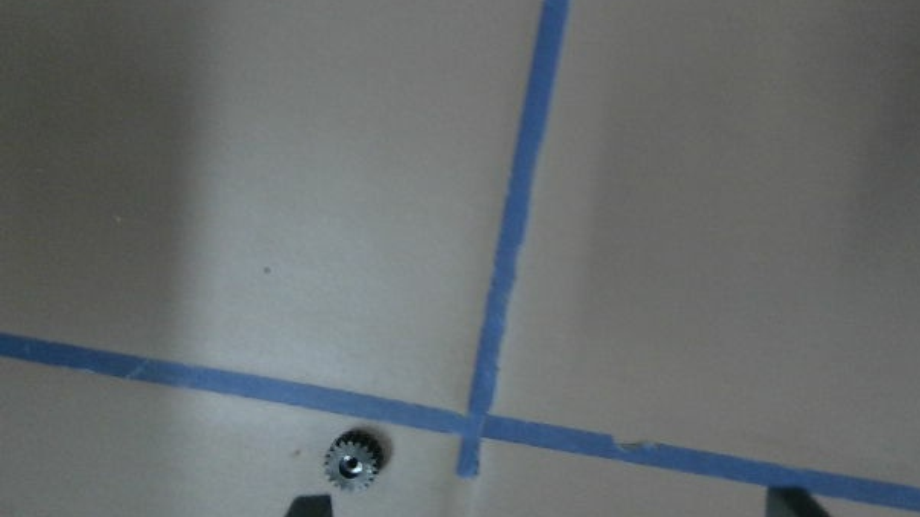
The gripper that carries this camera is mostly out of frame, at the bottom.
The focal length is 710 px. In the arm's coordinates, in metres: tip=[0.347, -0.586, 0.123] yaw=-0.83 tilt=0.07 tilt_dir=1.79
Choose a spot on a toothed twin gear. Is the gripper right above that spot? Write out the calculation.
Toothed twin gear: at (355, 458)
Where the gripper would land: (542, 382)
Offset right in the picture ≈ -0.074 m
Offset up in the picture ≈ -0.028 m
Picture right, in the arm's axes = (cos(yaw), sin(yaw)) = (cos(-0.83), sin(-0.83)) = (0.675, -0.738)
Picture up, in the arm's axes = (-sin(yaw), cos(yaw)) = (0.738, 0.675)
Move = offset right * picture right + offset up * picture up = -0.074 * (0.675, -0.738) + (-0.028) * (0.738, 0.675) = (-0.071, 0.036) m
New position = tip + move = (0.347, -0.586) + (-0.071, 0.036) = (0.276, -0.550) m
Length of the move = sqrt((-0.071)^2 + 0.036^2) = 0.080 m
Lined up (within 0.02 m)? 0.080 >= 0.02, so no
